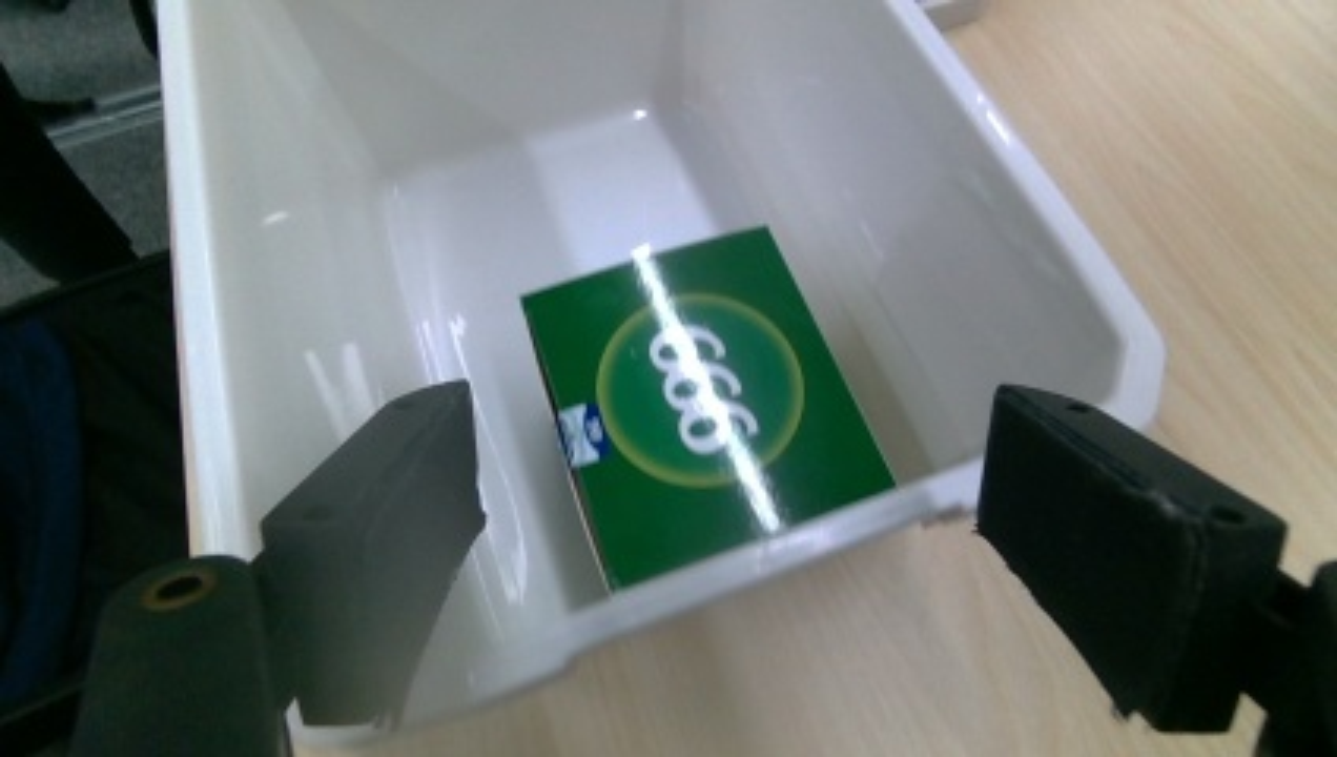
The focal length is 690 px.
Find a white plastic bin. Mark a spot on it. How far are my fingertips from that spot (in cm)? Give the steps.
Where the fingertips would meet: at (721, 418), depth: about 11.2 cm
White plastic bin: at (439, 152), depth: about 29.2 cm
Forward = object depth - fingertip depth = 29.2 - 11.2 = 18.0 cm
Right of the fingertips: about -10.6 cm
Down from the fingertips: about -10.2 cm
Distance = sqrt(forward^2 + right^2 + down^2) = sqrt(18.0^2 + (-10.6)^2 + (-10.2)^2) = 23.2 cm
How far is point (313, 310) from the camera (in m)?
0.190
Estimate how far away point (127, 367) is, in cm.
34.1
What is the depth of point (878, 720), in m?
0.220
